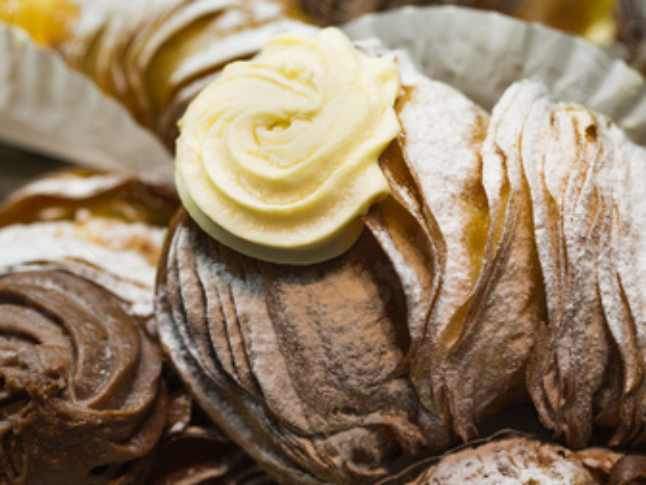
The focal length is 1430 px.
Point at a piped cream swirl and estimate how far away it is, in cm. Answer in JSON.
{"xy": [289, 147], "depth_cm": 24.3}
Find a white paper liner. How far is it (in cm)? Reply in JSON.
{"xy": [546, 60], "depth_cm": 27.7}
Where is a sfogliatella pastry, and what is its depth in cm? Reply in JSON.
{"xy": [473, 278], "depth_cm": 24.2}
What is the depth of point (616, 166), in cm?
25.3
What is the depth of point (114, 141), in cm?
32.5
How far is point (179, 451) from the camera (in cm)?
27.0
